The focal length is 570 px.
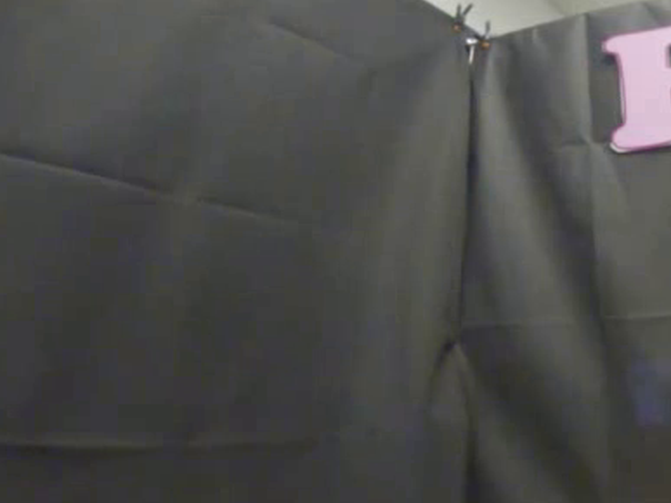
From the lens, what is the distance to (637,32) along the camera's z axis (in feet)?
3.41

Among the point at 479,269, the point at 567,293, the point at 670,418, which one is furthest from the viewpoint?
the point at 479,269

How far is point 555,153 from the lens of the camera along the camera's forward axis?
1086 millimetres

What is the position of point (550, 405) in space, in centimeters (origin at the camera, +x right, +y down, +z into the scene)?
(38.3, 33.0, 93.8)

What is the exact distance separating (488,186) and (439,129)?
0.629ft

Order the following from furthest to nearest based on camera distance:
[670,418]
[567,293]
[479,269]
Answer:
[479,269], [567,293], [670,418]

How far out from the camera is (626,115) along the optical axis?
99.9 centimetres

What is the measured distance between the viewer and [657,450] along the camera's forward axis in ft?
2.59

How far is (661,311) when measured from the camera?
33.27 inches

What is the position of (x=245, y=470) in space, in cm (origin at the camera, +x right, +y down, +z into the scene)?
(-16.3, 35.3, 76.8)

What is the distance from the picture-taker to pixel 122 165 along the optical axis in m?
0.76

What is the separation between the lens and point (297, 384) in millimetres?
864

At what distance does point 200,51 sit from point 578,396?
956 millimetres

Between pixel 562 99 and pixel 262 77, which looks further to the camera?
pixel 562 99

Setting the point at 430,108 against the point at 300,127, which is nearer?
the point at 300,127

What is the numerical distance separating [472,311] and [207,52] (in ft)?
2.48

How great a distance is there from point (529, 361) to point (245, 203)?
60.8 centimetres

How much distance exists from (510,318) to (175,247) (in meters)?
0.64

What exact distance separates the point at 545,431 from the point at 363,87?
848mm

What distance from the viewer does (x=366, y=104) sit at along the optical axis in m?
1.09

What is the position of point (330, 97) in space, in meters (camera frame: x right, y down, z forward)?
(-0.027, -0.323, 1.029)

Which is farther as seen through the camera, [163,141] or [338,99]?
[338,99]

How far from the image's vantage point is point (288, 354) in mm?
867
